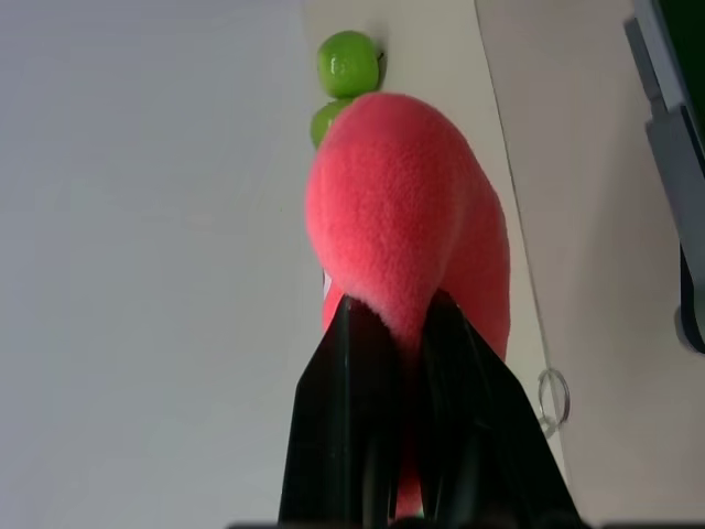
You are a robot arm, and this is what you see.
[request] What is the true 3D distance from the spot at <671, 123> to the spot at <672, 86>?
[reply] About 0.5 inches.
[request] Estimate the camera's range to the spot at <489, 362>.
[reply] About 2.6 inches.
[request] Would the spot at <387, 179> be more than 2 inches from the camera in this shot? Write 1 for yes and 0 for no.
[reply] 1
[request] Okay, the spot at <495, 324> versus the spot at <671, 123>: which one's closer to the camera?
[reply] The spot at <495, 324>.
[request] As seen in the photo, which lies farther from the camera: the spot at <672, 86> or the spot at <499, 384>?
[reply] The spot at <672, 86>.
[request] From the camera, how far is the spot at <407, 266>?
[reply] About 2.7 inches.
